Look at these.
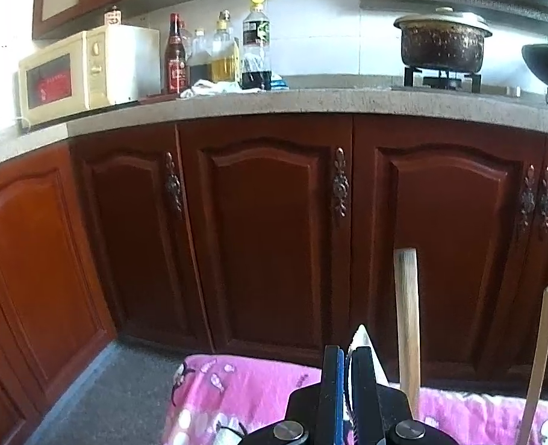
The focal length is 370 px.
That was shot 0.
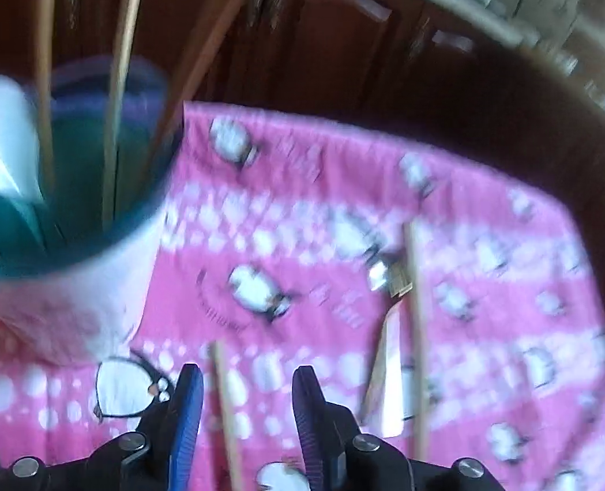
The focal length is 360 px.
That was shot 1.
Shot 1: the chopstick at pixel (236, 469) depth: 16.7 centimeters
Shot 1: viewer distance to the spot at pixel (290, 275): 26.9 centimeters
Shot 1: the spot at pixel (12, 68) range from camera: 54.3 centimeters
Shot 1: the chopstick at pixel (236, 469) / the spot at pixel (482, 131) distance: 124.0 centimeters
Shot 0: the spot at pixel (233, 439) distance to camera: 26.6 centimeters
